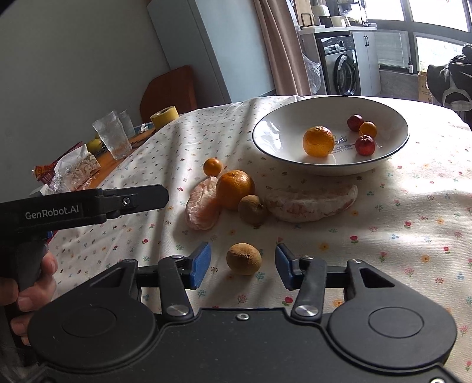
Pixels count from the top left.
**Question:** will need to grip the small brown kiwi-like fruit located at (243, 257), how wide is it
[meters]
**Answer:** About 0.027 m.

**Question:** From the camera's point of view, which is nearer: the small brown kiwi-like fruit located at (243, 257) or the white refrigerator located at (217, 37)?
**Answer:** The small brown kiwi-like fruit.

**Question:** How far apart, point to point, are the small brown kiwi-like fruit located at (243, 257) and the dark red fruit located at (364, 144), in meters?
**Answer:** About 0.184 m.

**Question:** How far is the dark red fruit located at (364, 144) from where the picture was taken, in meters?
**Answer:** About 0.220 m.

